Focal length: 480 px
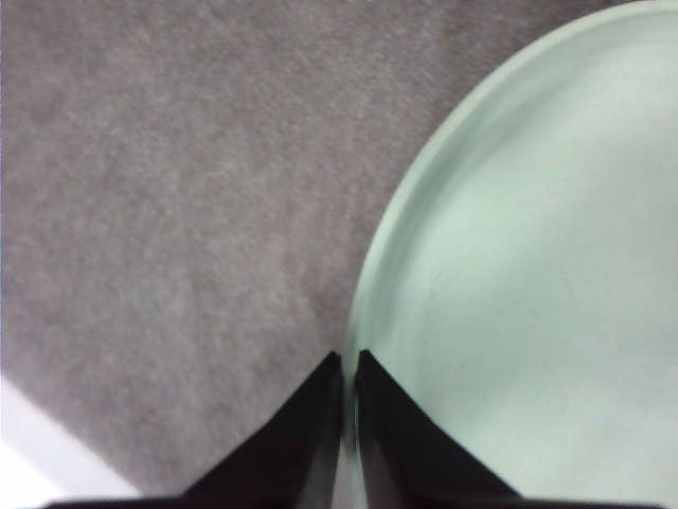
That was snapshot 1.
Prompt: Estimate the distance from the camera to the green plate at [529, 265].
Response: Approx. 152 mm.

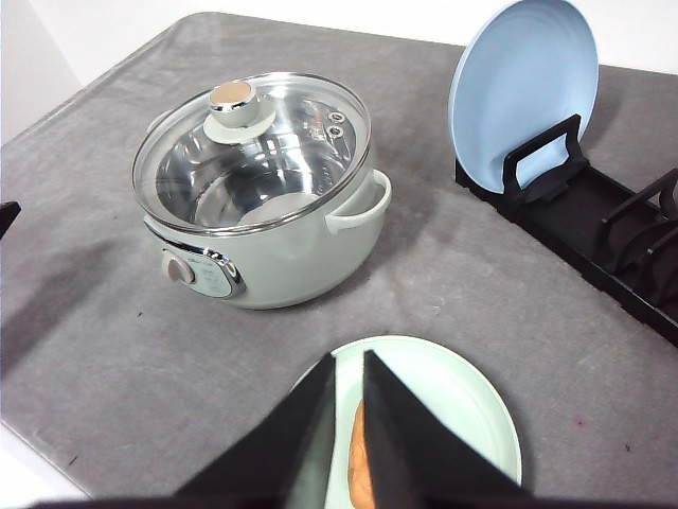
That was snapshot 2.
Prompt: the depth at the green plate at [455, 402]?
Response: Approx. 416 mm.

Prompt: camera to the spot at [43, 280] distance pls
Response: Approx. 591 mm.

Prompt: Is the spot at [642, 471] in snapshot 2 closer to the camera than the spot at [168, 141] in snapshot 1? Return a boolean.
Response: False

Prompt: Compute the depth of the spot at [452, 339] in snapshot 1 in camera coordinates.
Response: Approx. 148 mm.

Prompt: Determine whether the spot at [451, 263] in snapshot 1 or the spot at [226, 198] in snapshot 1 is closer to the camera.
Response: The spot at [451, 263] in snapshot 1.

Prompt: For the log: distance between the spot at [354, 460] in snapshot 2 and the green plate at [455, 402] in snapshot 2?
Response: Approx. 107 mm.

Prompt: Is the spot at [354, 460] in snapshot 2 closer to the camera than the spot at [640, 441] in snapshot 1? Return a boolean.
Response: False

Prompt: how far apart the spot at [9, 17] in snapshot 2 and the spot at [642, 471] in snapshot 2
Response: Approx. 1655 mm.

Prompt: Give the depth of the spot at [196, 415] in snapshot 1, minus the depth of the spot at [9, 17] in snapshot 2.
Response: -1098 mm.

